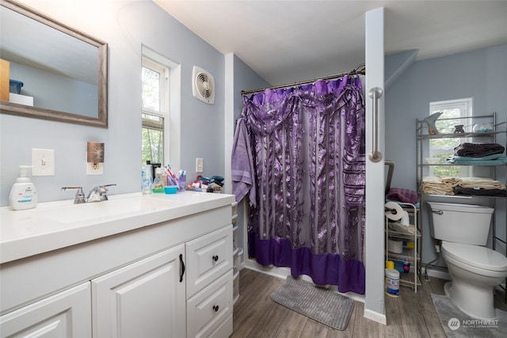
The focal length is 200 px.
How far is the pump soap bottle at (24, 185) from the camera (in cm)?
86.0
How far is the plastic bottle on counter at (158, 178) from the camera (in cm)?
142.0
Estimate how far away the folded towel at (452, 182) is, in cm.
191.7
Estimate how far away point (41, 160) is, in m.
0.943
